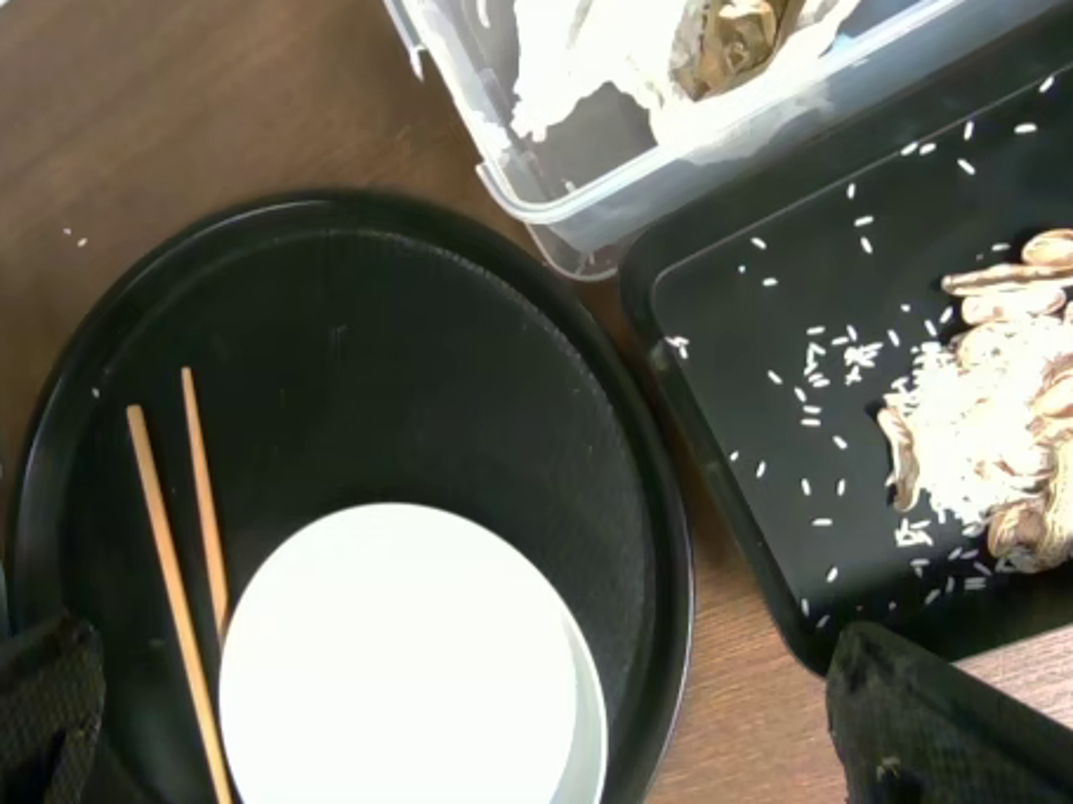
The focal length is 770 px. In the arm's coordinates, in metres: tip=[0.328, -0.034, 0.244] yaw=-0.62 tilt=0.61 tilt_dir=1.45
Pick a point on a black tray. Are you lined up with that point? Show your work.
Black tray: at (411, 378)
Where the gripper would land if lowered vertically: (644, 512)
Gap right in the image ≈ -0.109 m
Gap up in the image ≈ 0.060 m
Image right, in the arm's axes = (cos(yaw), sin(yaw)) = (cos(-0.62), sin(-0.62)) = (0.814, -0.581)
Image up, in the arm's axes = (-sin(yaw), cos(yaw)) = (0.581, 0.814)
Move = gap right × image right + gap up × image up = -0.109 × (0.814, -0.581) + 0.060 × (0.581, 0.814) = (-0.054, 0.112) m
Target = tip + move = (0.328, -0.034) + (-0.054, 0.112) = (0.274, 0.078) m
Distance to move = √((-0.054)² + 0.112²) = 0.124 m
Lined up (within 0.02 m)? 0.124 ≥ 0.02, so no
